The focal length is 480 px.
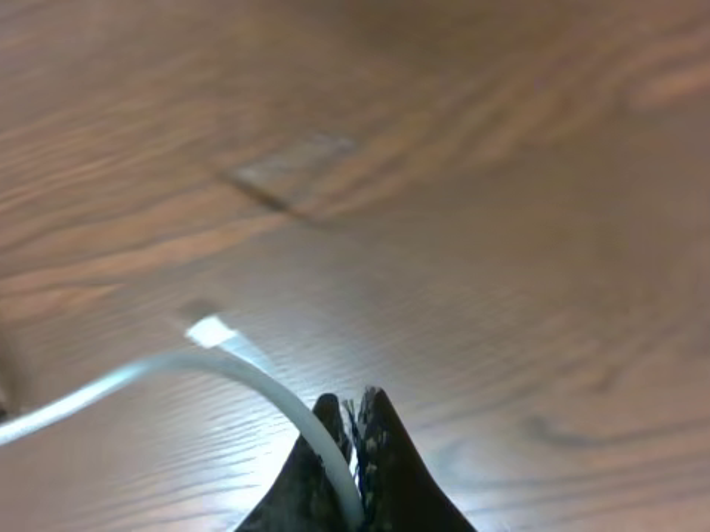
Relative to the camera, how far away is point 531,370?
0.34 meters

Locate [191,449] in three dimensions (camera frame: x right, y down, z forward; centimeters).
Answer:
(-11.8, 13.2, 34.1)

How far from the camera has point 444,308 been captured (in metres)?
0.34

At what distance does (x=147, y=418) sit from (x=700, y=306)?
0.40 metres

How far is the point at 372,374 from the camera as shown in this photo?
339 millimetres

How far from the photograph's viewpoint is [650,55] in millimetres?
325

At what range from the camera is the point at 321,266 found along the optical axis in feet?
1.09

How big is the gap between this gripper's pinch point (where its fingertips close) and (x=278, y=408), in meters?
0.26

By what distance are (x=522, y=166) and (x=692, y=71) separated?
0.13 meters

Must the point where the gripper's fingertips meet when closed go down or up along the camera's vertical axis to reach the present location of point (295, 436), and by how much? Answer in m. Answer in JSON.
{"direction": "down", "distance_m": 0.087}

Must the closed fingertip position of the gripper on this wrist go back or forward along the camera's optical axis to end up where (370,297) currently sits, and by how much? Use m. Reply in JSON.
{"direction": "forward", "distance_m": 0.240}

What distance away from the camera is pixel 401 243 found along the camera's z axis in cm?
33.2

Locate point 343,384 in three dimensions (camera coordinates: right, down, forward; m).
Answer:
(-0.008, 0.084, 0.339)

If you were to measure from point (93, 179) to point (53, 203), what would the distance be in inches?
1.30

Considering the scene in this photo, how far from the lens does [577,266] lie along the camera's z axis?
13.19 inches

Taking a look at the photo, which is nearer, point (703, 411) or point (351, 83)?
point (351, 83)

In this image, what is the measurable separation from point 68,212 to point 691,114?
43.1 centimetres

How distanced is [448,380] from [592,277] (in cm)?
12.2

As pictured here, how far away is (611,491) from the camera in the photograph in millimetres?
348

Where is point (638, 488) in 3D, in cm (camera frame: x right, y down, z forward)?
(20.3, 16.0, 34.8)

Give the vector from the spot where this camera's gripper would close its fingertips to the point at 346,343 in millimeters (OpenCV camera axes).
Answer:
(-3, 20, 242)

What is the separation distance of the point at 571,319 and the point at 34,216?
38.1cm

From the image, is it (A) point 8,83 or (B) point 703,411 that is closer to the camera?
(A) point 8,83

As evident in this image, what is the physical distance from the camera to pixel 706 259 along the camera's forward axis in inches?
13.23
